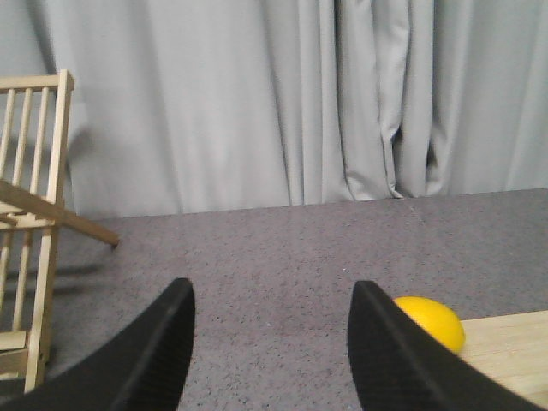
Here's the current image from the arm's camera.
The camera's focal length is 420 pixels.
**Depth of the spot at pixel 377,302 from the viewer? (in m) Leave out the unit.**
0.100

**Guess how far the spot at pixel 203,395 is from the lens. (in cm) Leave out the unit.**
43.0

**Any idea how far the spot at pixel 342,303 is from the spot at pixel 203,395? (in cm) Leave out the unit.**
20.2

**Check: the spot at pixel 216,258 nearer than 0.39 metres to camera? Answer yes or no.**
No.

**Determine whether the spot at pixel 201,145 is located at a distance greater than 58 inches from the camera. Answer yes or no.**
No.

